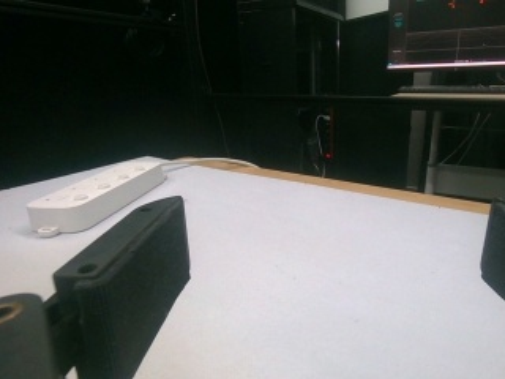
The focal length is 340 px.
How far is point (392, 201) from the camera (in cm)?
46.9
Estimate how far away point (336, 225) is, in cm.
39.5
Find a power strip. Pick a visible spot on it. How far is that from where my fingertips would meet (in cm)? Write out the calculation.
Where the fingertips would meet: pixel (323, 209), depth ≈ 11.2 cm
Power strip: pixel (97, 195), depth ≈ 41.4 cm
Ahead = object depth − fingertip depth = 41.4 − 11.2 = 30.2 cm
Right of the fingertips ≈ -25.0 cm
Down from the fingertips ≈ 0.1 cm
Total distance = √(ahead² + right² + down²) = √(30.2² + (-25.0)² + 0.1²) = 39.2 cm
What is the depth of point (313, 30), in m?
1.805
